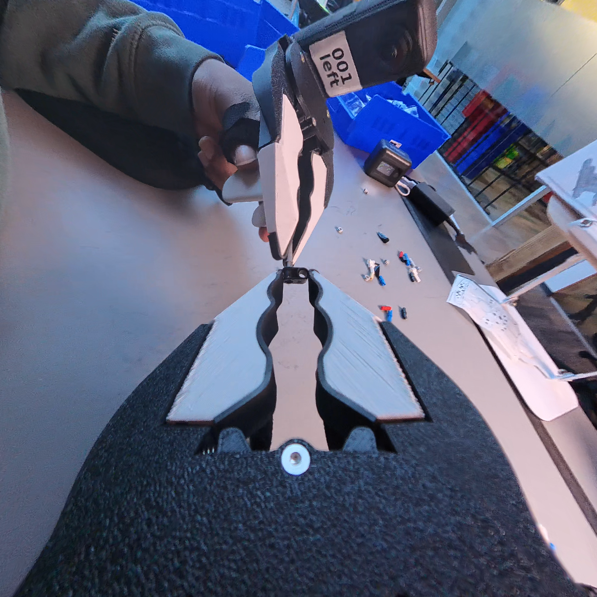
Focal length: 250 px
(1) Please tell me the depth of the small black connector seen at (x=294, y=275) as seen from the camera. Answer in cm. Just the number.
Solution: 14.5
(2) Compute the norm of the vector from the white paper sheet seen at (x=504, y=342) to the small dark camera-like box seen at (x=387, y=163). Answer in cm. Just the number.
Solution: 37.7
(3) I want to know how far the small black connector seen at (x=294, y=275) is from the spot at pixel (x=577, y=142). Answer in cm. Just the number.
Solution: 459.3
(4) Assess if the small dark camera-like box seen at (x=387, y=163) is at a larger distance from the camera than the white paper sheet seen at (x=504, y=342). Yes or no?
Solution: yes
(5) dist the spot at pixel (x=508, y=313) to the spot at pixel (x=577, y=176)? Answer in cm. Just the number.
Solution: 22.1
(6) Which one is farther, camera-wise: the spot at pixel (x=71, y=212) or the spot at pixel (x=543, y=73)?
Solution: spot at pixel (x=543, y=73)
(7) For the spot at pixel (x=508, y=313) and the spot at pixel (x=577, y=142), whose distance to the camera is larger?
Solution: spot at pixel (x=577, y=142)
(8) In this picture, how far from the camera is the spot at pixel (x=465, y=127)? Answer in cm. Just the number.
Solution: 417.2
